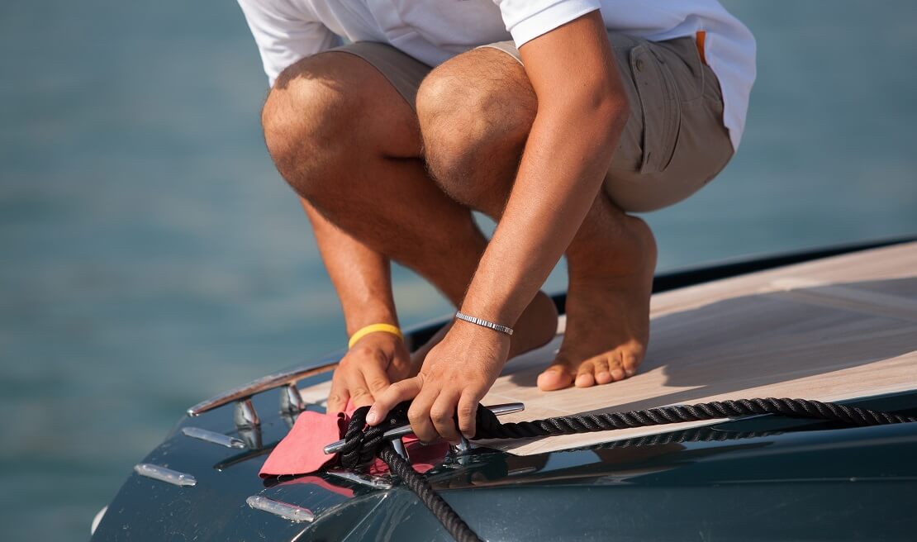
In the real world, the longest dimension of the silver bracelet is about 0.06m.
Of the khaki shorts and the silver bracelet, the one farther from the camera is the khaki shorts.
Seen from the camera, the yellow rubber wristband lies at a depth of 1.95m.
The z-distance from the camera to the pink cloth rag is 1.70m.
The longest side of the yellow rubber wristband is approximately 0.06m.
